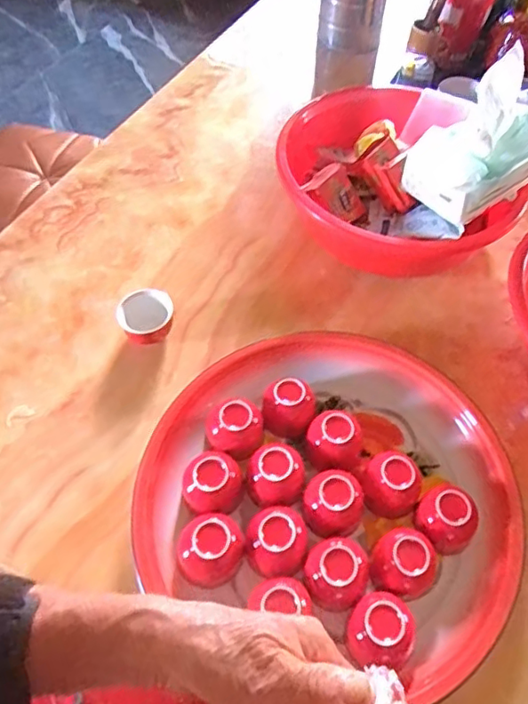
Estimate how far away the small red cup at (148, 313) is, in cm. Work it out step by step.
Opposite edges: (115, 316), (173, 316)
Real span: about 6.2 cm
Span in pixels = 173 - 115 = 58 px
Focal length: about 590 px
Distance from the camera = focal length * real span / span in pixels = 590 * 6.2 / 58 = 63.1 cm
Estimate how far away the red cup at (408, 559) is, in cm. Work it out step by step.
Opposite edges: (404, 527), (404, 600)
Real span: about 6.1 cm
Span in pixels = 600 - 527 = 73 px
Distance from the camera = focal length * real span / span in pixels = 590 * 6.1 / 73 = 49.3 cm
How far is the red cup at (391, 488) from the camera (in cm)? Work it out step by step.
Opposite edges: (391, 450), (391, 519)
Real span: about 6.3 cm
Span in pixels = 519 - 450 = 69 px
Distance from the camera = focal length * real span / span in pixels = 590 * 6.3 / 69 = 53.9 cm
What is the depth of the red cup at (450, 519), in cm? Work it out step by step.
Opposite edges: (426, 492), (469, 542)
Real span: about 5.9 cm
Span in pixels = sqrt((469 - 426)^2 + (542 - 492)^2) = 66 px
Distance from the camera = focal length * real span / span in pixels = 590 * 5.9 / 66 = 52.7 cm
